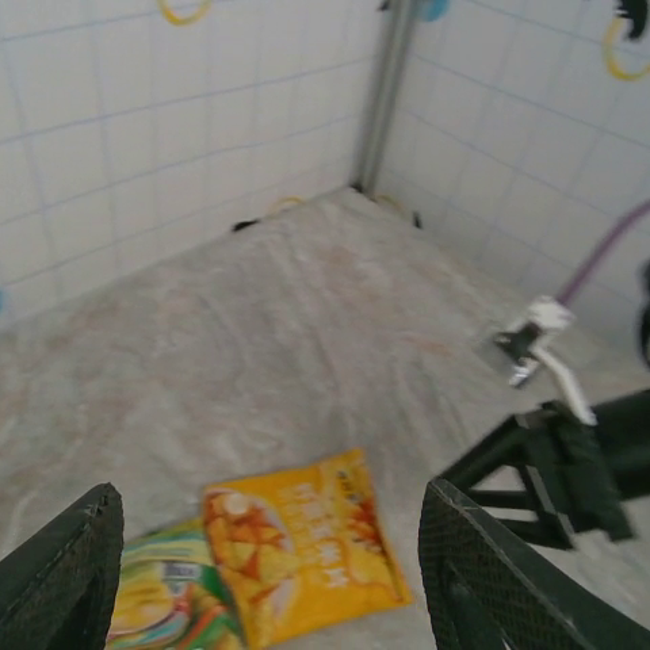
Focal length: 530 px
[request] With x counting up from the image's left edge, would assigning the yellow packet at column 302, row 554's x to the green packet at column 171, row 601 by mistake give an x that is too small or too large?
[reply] too large
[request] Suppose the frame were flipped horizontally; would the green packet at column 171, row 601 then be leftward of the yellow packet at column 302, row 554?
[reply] no
